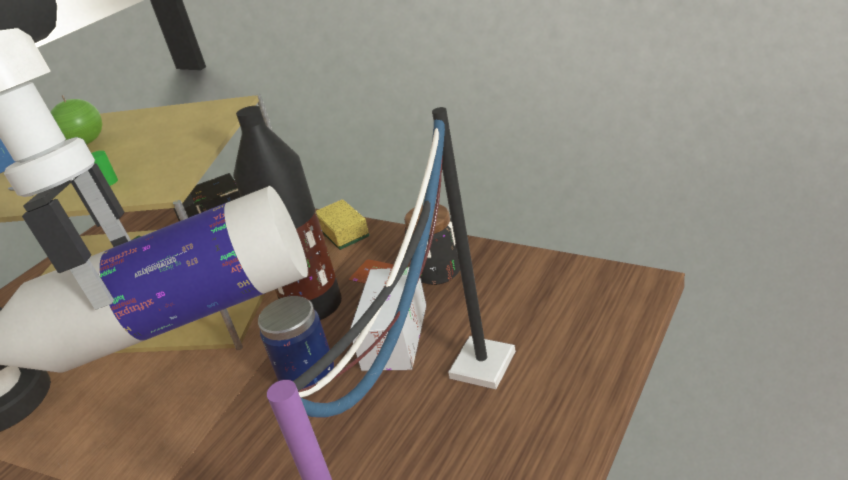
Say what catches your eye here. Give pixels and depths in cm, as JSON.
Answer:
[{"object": "jar", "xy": [293, 338], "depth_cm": 85.0}]

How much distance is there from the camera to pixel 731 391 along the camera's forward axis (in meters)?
1.575

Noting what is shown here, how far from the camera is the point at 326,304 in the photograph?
3.303 ft

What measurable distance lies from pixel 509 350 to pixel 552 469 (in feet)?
0.565

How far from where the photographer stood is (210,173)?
9.710 ft

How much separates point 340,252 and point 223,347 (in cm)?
24.8

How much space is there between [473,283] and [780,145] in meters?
1.979

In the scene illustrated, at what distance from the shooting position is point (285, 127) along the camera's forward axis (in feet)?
10.577

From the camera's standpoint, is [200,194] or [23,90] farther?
[200,194]

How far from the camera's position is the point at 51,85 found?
4.393 m

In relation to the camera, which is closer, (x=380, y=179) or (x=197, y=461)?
(x=197, y=461)

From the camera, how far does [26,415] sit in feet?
3.100

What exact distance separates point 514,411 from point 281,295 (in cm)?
37.3

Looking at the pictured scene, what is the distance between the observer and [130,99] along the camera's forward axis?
3.916m

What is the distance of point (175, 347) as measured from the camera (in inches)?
39.71

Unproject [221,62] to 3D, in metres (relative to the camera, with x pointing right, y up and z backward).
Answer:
(-1.195, 1.048, -4.186)

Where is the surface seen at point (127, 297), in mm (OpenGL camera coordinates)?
(-249, -48, -596)

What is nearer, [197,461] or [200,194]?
[197,461]
